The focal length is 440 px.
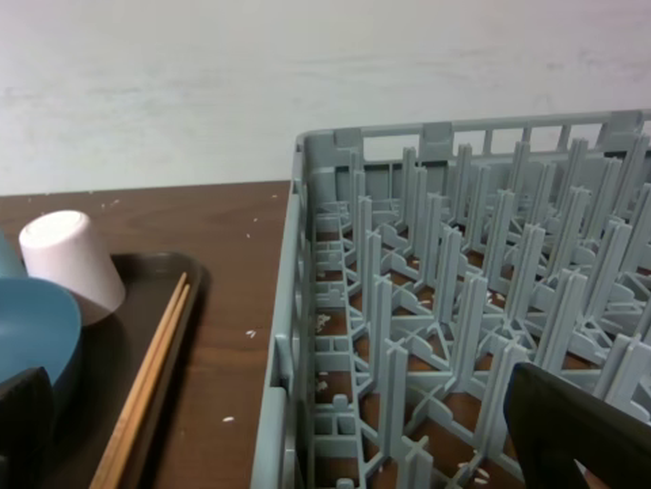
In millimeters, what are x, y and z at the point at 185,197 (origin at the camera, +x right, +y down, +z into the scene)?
(-192, -64, 584)

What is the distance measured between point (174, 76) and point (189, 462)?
463mm

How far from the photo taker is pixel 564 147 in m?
0.48

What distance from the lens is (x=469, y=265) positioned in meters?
0.40

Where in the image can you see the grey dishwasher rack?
(464, 272)

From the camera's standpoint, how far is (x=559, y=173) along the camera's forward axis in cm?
48.5

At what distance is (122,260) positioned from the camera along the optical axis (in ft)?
1.39

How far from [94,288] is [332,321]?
0.670 ft

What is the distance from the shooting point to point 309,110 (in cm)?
56.9

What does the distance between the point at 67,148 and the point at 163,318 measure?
38.3 cm

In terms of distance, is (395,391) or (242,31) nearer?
(395,391)

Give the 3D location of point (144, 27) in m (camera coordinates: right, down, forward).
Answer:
(-0.221, -0.265, 0.515)

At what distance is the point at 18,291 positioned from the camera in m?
0.33

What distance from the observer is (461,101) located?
566 mm

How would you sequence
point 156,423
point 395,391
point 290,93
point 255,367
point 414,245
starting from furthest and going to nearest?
1. point 290,93
2. point 414,245
3. point 255,367
4. point 156,423
5. point 395,391

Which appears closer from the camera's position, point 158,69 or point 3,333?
point 3,333

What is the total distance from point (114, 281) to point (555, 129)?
1.656 feet

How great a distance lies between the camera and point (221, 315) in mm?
371
